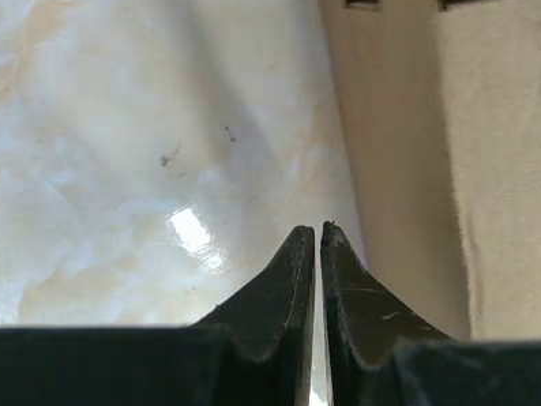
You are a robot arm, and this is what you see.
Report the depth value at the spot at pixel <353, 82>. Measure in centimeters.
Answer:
16.8 cm
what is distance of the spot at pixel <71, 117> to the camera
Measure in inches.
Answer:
6.6 in
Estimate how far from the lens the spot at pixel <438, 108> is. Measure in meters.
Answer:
0.110 m
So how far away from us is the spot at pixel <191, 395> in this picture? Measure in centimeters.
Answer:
3.5 cm
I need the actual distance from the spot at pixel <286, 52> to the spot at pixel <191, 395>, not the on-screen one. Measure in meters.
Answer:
0.161 m
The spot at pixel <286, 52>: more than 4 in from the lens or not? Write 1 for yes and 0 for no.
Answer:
1
